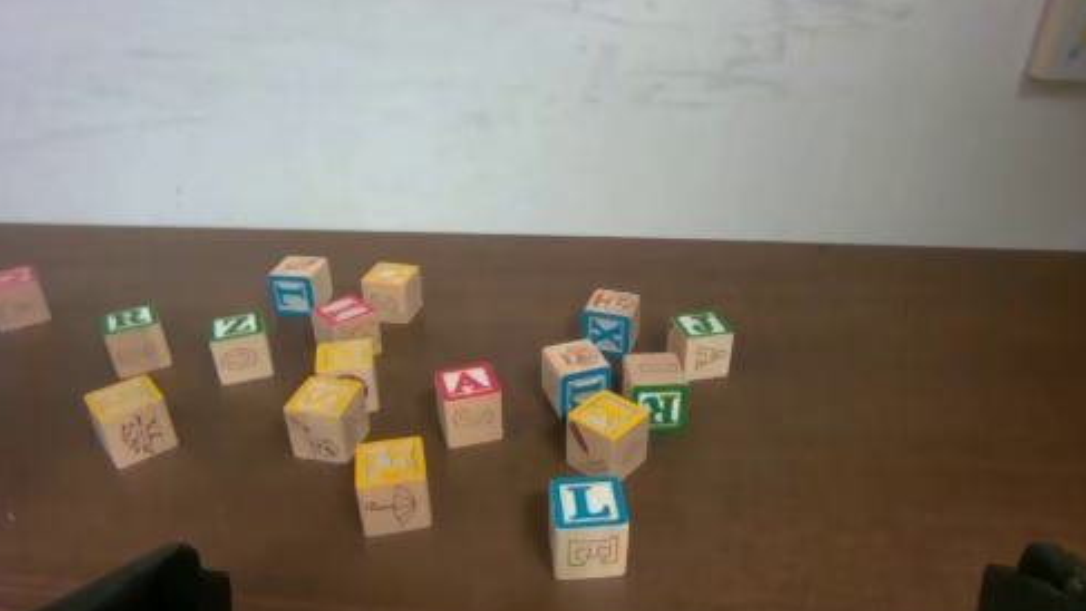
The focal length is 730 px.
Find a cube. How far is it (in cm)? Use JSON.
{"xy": [585, 500], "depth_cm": 30.2}
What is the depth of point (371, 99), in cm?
57.8
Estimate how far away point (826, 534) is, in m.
0.33
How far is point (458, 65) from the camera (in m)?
0.56
